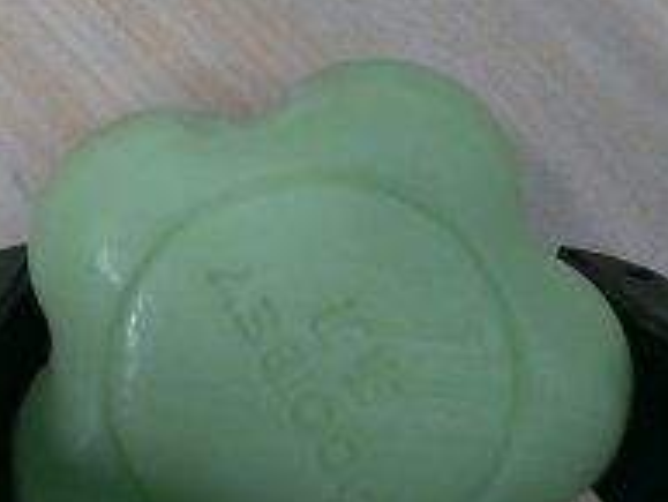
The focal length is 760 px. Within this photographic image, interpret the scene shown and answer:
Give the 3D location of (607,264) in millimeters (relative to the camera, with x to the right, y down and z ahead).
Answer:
(31, 2, 91)

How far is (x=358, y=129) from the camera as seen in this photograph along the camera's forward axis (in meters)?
0.074

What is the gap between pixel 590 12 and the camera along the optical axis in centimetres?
11.2

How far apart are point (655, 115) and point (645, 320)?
0.144 feet

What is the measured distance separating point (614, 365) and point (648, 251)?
49mm

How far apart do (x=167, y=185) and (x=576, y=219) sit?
2.78 inches

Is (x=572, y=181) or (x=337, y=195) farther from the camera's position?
(x=572, y=181)

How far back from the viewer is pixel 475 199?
73 mm

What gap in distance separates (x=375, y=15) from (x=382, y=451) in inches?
2.64

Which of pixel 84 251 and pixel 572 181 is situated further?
pixel 572 181

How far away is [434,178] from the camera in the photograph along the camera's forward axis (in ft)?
0.245

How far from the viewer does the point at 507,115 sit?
4.36 inches

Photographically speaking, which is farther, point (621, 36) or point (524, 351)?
point (621, 36)

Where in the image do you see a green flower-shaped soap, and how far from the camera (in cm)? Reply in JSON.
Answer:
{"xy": [320, 368], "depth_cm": 6.1}

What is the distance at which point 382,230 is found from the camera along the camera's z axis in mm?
70

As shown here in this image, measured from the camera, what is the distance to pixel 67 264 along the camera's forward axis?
0.198 feet

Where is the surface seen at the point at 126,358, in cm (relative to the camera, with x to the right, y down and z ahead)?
(-1.7, 0.9, 5.9)

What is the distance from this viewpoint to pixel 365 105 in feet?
0.246
